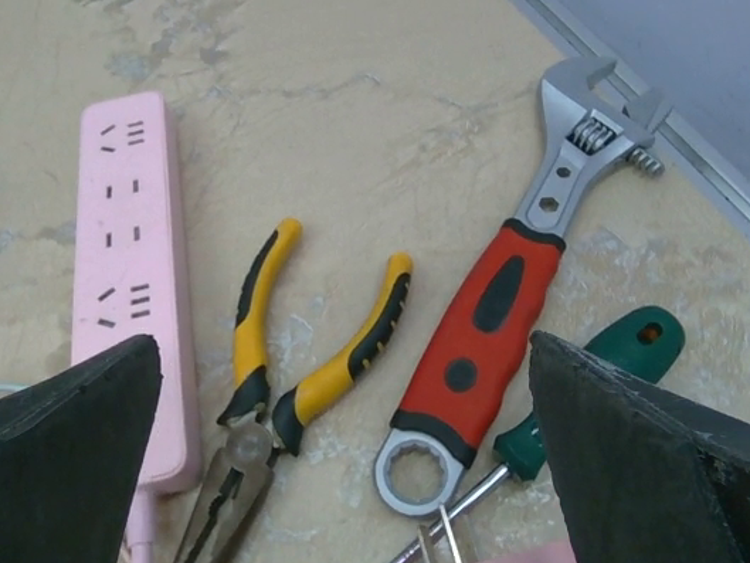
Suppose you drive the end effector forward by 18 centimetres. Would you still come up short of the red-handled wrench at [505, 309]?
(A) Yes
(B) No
B
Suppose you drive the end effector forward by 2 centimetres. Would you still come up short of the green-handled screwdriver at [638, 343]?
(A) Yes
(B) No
A
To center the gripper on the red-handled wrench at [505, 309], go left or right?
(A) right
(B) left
A
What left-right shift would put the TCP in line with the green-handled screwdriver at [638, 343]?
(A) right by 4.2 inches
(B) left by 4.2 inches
A
